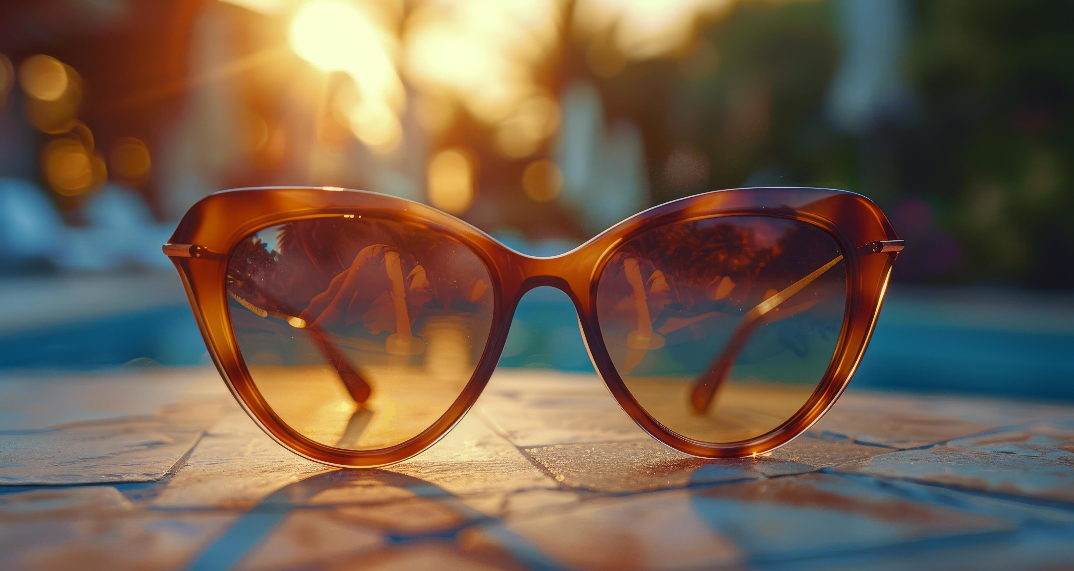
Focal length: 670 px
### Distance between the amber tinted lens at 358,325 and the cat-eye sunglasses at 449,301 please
1.8 cm.

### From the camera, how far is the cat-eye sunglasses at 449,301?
13.4 cm.

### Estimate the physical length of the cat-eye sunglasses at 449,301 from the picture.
13.6 cm.

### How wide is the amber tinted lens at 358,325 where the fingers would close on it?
4.9 cm.

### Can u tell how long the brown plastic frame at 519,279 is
13.8 cm.

